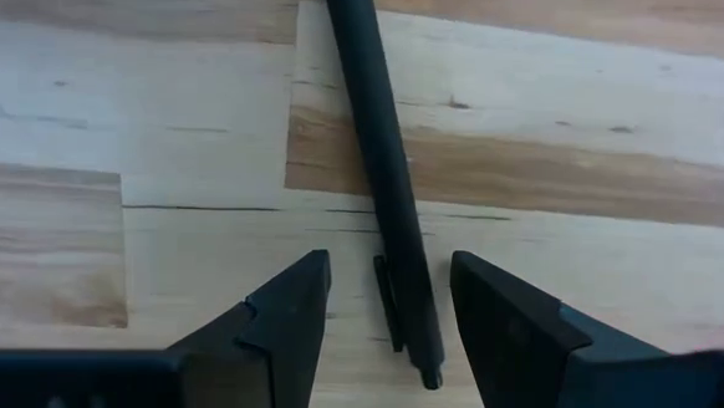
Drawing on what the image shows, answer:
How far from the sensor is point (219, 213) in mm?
99

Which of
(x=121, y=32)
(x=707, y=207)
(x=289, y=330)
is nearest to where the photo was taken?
(x=289, y=330)

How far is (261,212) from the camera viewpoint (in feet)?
0.328

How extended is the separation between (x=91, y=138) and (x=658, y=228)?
0.146 metres

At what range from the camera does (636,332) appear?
0.119 metres

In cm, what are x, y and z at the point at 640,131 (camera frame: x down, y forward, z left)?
(-1.8, 10.1, -7.0)

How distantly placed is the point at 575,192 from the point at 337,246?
63 millimetres

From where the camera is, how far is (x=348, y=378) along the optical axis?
116 mm

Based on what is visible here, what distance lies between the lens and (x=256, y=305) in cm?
7.3

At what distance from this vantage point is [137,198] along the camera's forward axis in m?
0.097

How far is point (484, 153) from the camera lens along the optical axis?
10.0cm

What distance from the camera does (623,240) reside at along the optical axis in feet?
0.360

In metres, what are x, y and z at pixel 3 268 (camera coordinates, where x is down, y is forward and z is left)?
(0.016, 0.100, 0.090)

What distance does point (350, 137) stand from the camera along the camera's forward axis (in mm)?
96

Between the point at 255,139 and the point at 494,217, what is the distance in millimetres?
63

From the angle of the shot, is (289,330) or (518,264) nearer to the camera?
(289,330)

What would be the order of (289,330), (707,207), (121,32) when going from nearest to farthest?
(289,330)
(121,32)
(707,207)

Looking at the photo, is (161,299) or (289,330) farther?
(161,299)

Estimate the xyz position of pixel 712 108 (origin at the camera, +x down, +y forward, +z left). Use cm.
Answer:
(-2.4, 10.0, -8.7)

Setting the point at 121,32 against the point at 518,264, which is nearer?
the point at 121,32

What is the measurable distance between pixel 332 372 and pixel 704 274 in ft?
0.360

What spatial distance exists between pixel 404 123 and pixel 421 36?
0.065 ft
